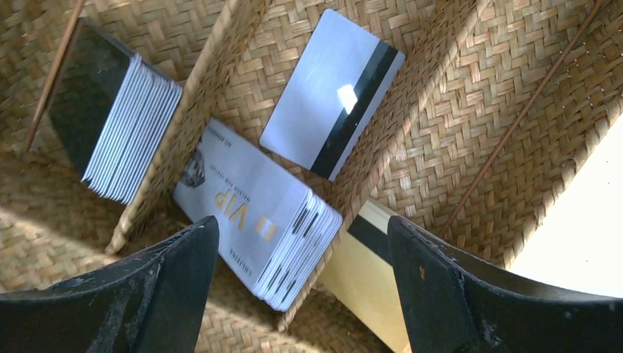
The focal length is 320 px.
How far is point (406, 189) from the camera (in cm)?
20.4
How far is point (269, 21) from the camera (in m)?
0.17
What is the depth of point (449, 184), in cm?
20.5
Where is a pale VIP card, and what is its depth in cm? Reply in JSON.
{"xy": [349, 64], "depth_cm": 18.2}
